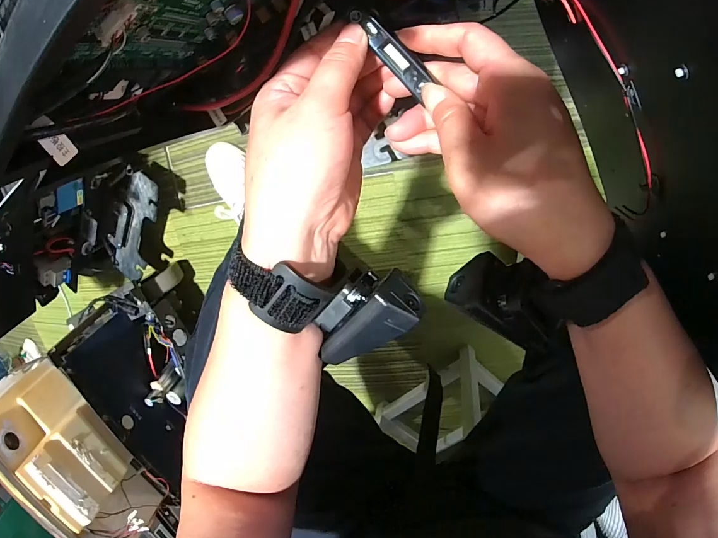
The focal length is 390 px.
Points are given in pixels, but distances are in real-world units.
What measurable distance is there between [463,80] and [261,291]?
0.15m

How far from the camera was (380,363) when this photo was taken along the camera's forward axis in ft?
2.76

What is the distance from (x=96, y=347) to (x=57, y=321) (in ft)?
2.44

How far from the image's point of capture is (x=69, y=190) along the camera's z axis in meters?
0.55

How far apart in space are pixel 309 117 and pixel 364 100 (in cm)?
7.7

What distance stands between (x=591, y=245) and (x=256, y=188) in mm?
151

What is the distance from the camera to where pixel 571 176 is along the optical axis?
135 mm

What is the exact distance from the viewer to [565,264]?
0.477ft

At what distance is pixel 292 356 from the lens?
0.21 metres

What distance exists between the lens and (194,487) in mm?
227

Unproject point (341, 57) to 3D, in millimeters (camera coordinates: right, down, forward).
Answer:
(-9, -103, 170)

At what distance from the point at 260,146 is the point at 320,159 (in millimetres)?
30

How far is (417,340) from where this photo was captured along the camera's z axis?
0.80 meters

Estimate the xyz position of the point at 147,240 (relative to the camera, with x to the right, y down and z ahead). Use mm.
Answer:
(-494, -56, 807)

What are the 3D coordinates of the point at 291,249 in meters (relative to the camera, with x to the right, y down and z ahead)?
(-0.031, -0.009, 0.180)

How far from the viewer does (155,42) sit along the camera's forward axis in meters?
0.17

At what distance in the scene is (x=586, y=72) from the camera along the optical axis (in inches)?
10.35
